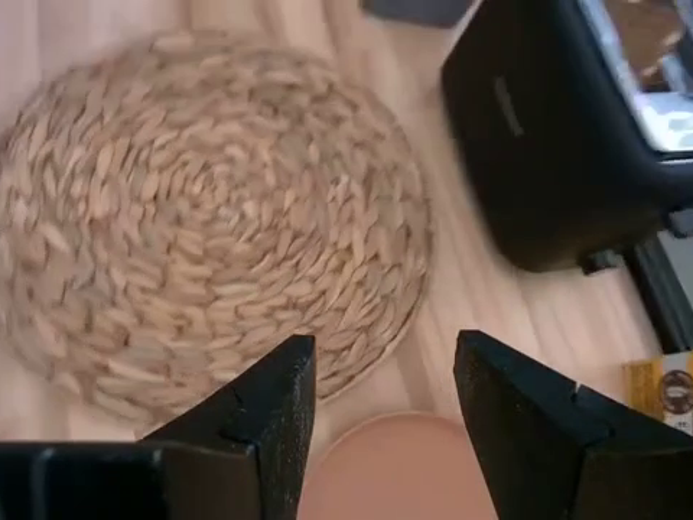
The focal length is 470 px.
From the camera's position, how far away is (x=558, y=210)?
358 mm

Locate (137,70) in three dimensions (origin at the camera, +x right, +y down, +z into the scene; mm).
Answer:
(-185, -168, 414)

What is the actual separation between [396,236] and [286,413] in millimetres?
367

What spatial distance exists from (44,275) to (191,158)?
146mm

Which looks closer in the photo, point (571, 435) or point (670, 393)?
point (571, 435)

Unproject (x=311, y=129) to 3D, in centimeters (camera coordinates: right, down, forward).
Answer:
(-3.4, -12.4, 44.7)

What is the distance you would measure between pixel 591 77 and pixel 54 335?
0.418 m

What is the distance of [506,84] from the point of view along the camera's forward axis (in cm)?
38.4

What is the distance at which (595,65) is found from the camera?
32.2 centimetres

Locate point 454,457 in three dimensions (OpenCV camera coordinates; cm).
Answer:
(8.7, 16.0, 37.8)

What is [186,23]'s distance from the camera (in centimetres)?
47.1

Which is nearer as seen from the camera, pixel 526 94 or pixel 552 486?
pixel 552 486

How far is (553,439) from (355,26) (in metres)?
0.540

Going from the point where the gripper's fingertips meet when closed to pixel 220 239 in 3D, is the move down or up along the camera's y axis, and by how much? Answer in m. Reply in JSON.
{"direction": "up", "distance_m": 0.036}

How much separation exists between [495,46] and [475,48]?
28 millimetres

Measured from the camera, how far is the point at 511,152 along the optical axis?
1.280ft

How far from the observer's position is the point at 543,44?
343 millimetres

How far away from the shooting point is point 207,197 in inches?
15.48

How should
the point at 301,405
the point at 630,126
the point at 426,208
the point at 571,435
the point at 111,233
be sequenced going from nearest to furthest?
the point at 571,435, the point at 301,405, the point at 630,126, the point at 111,233, the point at 426,208

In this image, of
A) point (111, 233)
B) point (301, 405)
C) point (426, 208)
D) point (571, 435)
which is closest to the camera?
point (571, 435)

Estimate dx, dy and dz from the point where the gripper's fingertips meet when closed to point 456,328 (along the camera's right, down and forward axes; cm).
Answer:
(8.9, 4.2, 31.1)

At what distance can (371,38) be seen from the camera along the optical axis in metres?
0.524

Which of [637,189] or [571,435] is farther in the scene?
[637,189]

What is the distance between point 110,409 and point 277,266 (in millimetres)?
160

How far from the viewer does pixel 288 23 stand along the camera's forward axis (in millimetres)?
501

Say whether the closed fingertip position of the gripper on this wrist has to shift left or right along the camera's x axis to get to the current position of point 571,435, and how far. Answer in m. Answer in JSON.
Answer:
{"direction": "right", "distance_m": 0.020}

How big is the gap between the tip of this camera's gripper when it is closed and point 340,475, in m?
0.282
